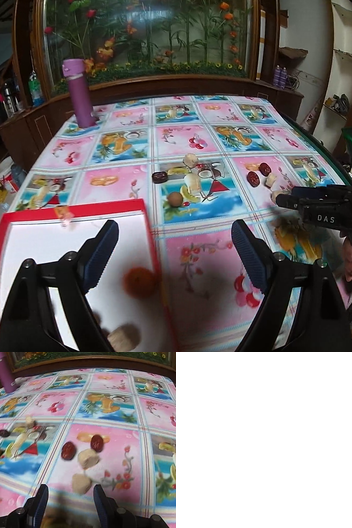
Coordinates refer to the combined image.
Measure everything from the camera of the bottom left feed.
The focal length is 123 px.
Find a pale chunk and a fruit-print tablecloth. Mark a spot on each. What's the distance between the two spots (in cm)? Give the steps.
Pale chunk: pixel (81, 483), depth ≈ 14.6 cm
Fruit-print tablecloth: pixel (112, 386), depth ≈ 31.3 cm
Difference across the image ≈ 26.5 cm
Depth difference = 31.3 − 14.6 = 16.7 cm
Distance = √(difference across the image² + depth difference²) = √(26.5² + 16.7²) = 31.3 cm
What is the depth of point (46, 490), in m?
0.11
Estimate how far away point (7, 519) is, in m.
0.06
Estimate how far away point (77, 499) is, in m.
0.14
